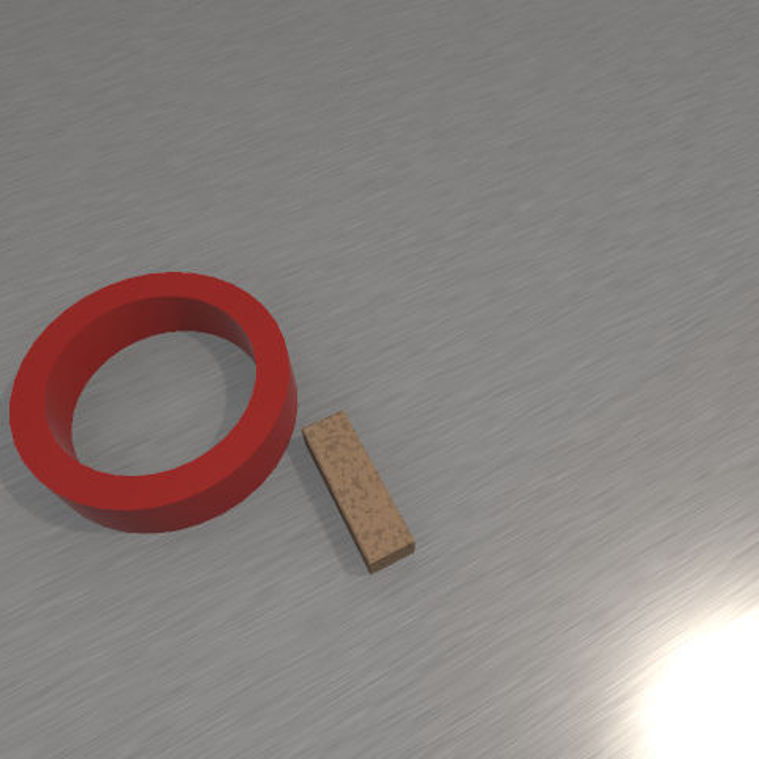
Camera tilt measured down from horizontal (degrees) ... 59
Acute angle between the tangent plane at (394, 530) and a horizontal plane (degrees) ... 1
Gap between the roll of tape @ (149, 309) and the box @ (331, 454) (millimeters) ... 6
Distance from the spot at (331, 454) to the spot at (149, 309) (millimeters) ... 98
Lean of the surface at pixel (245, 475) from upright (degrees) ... 0
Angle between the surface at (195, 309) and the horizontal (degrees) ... 90
